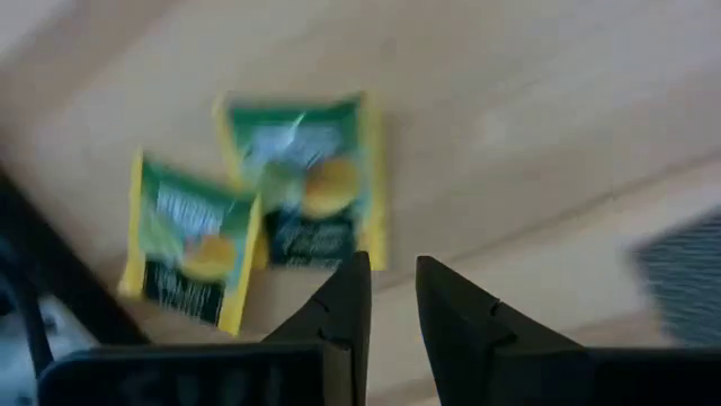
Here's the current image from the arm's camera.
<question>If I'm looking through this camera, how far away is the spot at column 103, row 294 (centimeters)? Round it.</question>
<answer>19cm</answer>
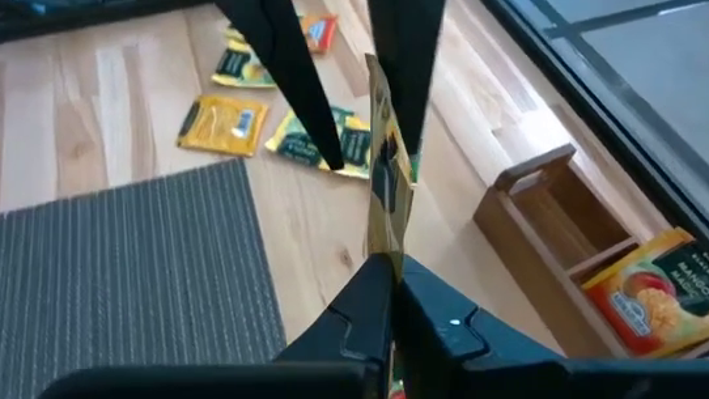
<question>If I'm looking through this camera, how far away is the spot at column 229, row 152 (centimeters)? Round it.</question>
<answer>39cm</answer>
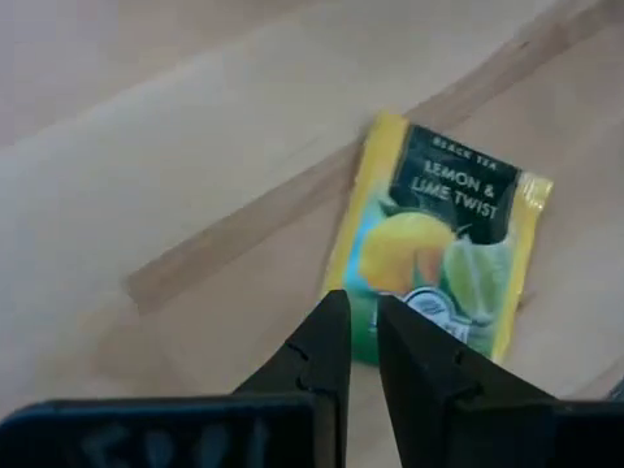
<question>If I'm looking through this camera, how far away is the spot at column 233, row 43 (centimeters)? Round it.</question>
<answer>13cm</answer>
